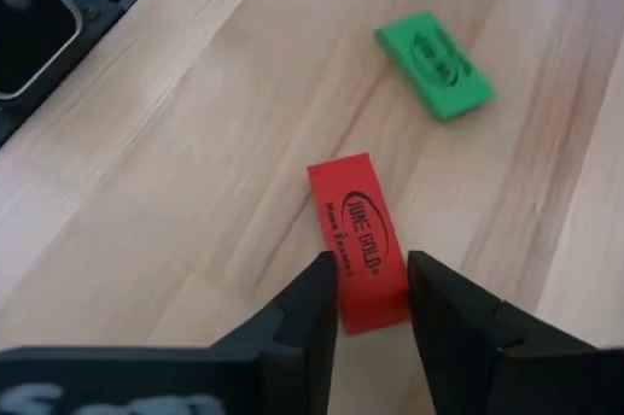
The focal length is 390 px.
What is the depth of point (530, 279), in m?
0.11
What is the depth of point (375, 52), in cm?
14.5
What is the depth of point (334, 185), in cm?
11.8
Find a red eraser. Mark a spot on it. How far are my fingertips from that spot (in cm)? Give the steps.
Where the fingertips would meet: pixel (371, 266), depth ~ 10.9 cm
Red eraser: pixel (356, 223), depth ~ 11.3 cm
Ahead = object depth - fingertip depth = 11.3 - 10.9 = 0.4 cm
Right of the fingertips ~ -0.4 cm
Down from the fingertips ~ -1.1 cm
Distance = sqrt(ahead**2 + right**2 + down**2) = sqrt(0.4**2 + (-0.4)**2 + (-1.1)**2) = 1.2 cm
